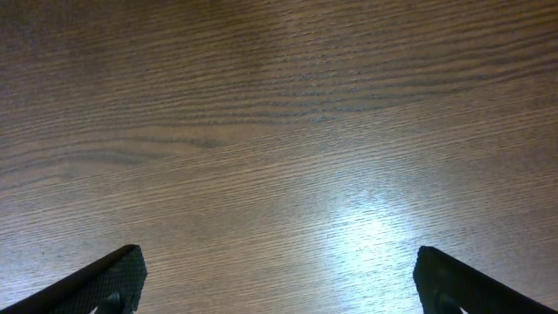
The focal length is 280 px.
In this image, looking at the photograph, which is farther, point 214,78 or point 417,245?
point 417,245

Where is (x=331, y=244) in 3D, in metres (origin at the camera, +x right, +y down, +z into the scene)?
(0.041, 0.065, 0.208)

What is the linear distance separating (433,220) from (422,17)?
139 mm

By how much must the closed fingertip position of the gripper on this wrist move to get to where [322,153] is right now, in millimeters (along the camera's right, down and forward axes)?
(31, -37, 94)

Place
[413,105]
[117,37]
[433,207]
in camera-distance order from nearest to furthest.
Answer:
[117,37], [413,105], [433,207]

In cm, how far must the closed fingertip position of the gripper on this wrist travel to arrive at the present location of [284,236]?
11.2

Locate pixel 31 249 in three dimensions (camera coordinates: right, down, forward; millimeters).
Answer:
(-171, 66, 195)

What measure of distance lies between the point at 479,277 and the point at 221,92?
0.15 meters

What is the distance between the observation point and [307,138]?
0.607 feet

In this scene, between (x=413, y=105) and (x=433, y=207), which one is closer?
(x=413, y=105)

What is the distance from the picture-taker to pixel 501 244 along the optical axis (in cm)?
21.6

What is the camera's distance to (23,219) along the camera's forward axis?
7.45 inches

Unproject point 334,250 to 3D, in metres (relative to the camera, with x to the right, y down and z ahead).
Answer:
(0.043, 0.070, 0.209)

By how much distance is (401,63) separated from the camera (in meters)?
0.17

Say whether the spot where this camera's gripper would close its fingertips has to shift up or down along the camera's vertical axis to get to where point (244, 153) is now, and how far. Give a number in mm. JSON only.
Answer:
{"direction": "up", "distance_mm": 36}

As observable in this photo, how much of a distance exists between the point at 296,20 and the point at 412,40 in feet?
0.24

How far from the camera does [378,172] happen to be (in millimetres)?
194

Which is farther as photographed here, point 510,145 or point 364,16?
point 510,145

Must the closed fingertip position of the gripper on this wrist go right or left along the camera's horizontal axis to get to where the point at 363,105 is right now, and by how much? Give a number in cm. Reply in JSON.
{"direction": "right", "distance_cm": 5.6}

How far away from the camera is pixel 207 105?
17.5cm

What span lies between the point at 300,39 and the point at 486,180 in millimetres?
165

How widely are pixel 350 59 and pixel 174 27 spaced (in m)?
0.10

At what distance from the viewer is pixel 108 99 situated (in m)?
0.17

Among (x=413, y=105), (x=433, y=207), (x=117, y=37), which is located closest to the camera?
(x=117, y=37)

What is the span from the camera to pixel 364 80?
177 mm

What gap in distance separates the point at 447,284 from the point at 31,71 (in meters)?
0.23

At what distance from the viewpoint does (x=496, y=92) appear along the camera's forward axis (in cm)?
18.4
